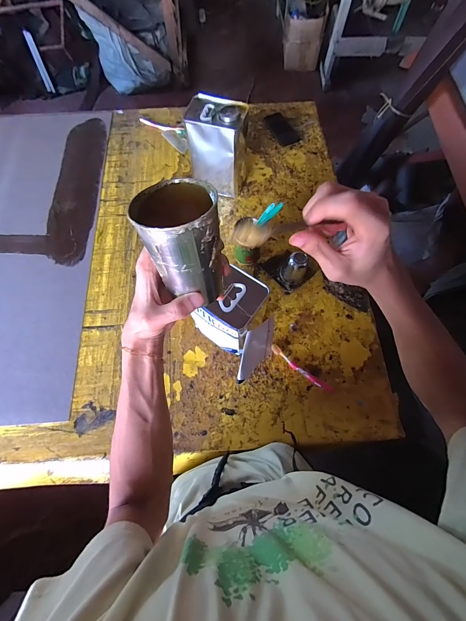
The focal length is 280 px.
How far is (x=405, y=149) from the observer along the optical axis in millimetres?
2001

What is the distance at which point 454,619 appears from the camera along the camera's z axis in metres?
0.171

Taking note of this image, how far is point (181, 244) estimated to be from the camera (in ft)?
0.763

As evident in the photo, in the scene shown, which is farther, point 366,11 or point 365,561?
point 366,11

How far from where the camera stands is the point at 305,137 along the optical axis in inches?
40.28

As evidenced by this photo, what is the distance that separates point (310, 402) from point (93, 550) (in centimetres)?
52.5

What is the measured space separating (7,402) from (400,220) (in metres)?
1.760

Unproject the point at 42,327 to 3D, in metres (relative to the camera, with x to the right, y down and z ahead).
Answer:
(-0.523, 0.046, 0.761)

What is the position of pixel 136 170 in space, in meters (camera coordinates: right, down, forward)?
(-0.339, -0.490, 0.972)

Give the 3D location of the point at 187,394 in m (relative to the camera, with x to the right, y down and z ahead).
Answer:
(-0.112, 0.208, 0.686)

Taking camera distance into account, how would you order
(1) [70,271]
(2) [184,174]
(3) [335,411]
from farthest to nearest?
1. (2) [184,174]
2. (1) [70,271]
3. (3) [335,411]

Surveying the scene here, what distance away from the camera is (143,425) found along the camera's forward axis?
1.077 ft

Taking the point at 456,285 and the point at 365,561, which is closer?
the point at 365,561

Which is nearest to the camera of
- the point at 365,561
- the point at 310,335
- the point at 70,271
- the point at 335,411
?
the point at 365,561

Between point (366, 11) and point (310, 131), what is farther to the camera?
point (366, 11)

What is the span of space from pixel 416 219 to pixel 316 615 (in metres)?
1.630

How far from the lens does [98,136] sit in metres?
1.041

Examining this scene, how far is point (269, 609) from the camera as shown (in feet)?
0.615

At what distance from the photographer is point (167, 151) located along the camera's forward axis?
3.301 ft

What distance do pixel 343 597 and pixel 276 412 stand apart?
488 mm

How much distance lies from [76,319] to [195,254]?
2.159ft

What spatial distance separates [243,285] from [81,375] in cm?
48.6

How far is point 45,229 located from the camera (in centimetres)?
88.2
